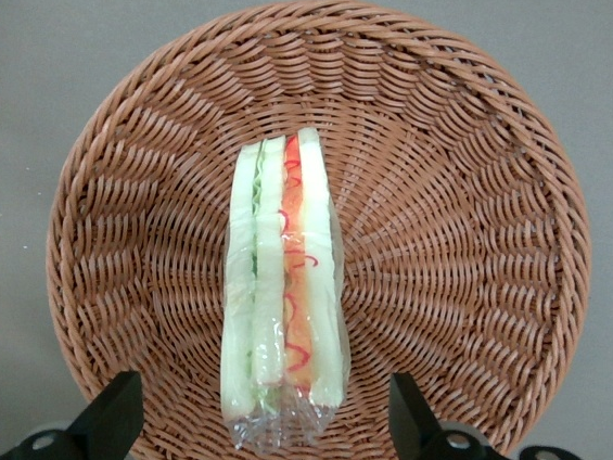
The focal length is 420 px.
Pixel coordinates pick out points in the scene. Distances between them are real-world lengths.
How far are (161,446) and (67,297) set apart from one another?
0.105 meters

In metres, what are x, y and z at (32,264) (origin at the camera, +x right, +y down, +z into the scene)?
(-0.188, 0.023, 0.283)

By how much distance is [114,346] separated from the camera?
0.251m

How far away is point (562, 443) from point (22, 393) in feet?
1.284

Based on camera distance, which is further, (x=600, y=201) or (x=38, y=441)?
(x=600, y=201)

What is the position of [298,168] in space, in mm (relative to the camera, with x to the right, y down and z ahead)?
(-4, -31, 214)

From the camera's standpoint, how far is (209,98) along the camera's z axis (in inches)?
9.39

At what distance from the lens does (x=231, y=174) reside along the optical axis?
0.847 feet

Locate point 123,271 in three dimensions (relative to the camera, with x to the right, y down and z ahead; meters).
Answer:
(-0.114, 0.026, 0.258)

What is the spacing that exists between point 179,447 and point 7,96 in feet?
0.815

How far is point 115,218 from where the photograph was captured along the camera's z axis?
0.247 metres

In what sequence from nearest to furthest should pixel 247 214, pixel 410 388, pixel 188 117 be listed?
pixel 410 388 → pixel 247 214 → pixel 188 117

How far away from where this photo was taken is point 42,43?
264 mm

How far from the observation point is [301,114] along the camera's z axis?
0.255 metres

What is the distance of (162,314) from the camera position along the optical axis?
10.72 inches

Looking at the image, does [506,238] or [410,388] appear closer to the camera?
[410,388]

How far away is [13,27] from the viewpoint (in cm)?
26.3

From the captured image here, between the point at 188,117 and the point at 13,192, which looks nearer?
the point at 188,117

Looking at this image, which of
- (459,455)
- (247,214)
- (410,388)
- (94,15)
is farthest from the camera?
(94,15)

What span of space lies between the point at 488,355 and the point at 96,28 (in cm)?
31.7

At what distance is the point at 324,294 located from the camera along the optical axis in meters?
0.177

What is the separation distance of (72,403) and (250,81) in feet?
0.843

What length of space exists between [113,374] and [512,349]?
237mm
